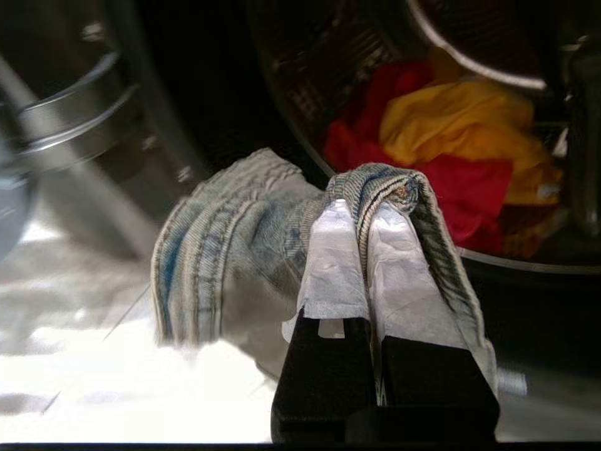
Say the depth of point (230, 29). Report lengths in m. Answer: It's about 0.30 m away.
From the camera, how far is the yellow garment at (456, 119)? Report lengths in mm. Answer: Its depth is about 401 mm.
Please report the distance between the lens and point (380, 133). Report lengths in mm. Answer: That's 466 mm.
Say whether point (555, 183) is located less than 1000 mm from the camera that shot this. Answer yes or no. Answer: Yes.
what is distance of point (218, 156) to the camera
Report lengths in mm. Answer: 305 mm or so.
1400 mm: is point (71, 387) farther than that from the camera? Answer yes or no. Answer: No.
